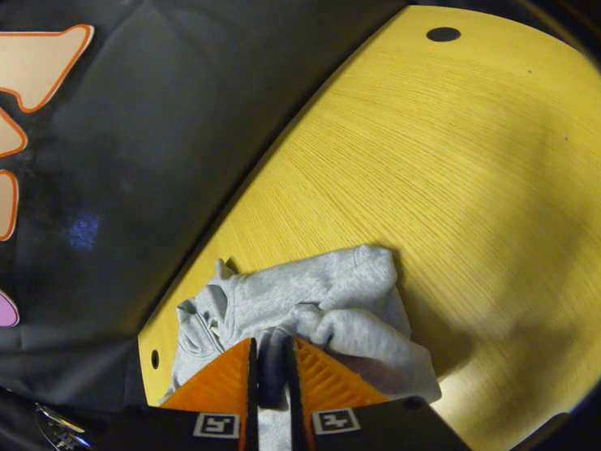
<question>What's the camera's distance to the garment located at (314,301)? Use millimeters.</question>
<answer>217 mm</answer>
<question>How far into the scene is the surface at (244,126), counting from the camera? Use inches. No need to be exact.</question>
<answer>13 in</answer>
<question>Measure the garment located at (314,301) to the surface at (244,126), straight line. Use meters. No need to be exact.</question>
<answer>0.27 m</answer>
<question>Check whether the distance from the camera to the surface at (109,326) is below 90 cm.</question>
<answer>yes</answer>
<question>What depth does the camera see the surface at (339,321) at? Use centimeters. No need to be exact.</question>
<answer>15 cm</answer>
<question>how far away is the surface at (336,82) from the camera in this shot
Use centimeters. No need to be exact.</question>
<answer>35 cm</answer>
